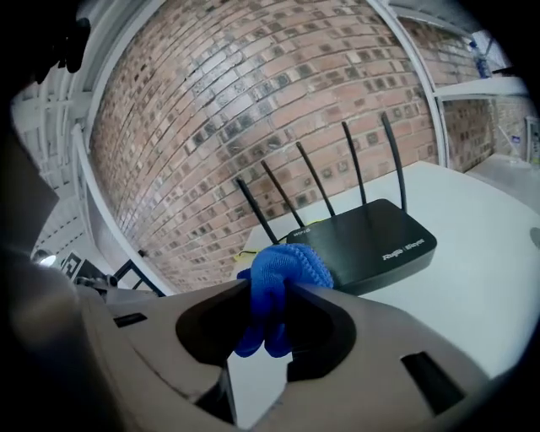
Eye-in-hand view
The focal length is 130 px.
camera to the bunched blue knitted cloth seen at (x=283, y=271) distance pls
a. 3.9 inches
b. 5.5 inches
a
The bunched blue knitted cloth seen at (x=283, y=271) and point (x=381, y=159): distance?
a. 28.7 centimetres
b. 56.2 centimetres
b
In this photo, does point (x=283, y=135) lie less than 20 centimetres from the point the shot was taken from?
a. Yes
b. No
b
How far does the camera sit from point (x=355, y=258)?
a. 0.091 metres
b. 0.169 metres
b
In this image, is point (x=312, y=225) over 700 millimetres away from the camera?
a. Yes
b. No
b
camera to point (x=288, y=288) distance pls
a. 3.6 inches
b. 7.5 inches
a
